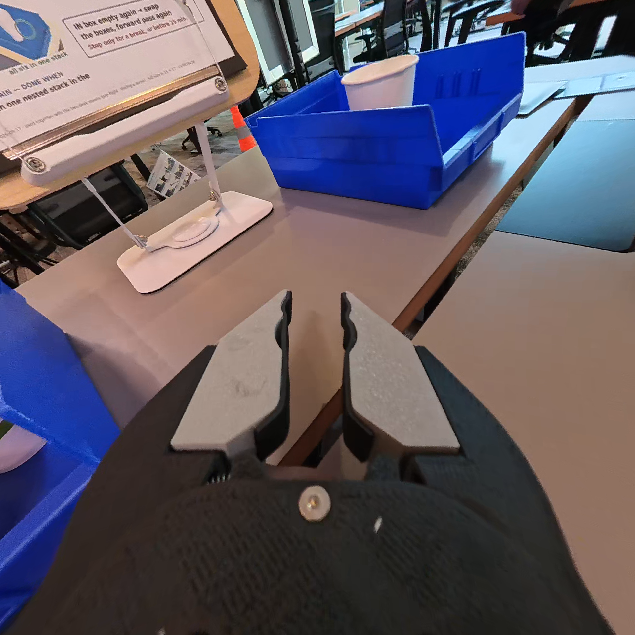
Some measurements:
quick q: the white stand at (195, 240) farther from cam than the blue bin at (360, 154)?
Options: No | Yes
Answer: Yes
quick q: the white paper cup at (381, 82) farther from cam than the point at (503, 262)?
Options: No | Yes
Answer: Yes
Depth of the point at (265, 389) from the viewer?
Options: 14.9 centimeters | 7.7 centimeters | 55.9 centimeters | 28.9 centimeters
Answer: 7.7 centimeters
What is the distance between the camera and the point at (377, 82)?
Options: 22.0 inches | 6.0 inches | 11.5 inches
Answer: 11.5 inches
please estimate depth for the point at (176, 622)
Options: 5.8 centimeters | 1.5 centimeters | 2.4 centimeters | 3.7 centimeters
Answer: 3.7 centimeters
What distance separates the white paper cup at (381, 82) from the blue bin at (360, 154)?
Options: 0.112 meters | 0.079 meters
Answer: 0.079 meters
